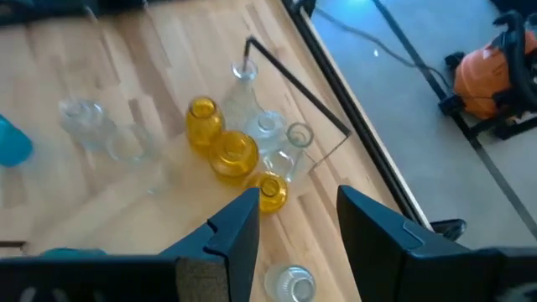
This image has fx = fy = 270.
Suppose the camera were aimed squarely at the yellow vase at <271, 184>. Which way, left or right, should it pan to center the blue vase at <15, 143>?
a) right
b) left
Answer: b
A sideways reach starts at the blue vase at <15, 143> and ends at the amber vase at <233, 152>. Which image direction is that, right or left?
a) right
b) left
Answer: a
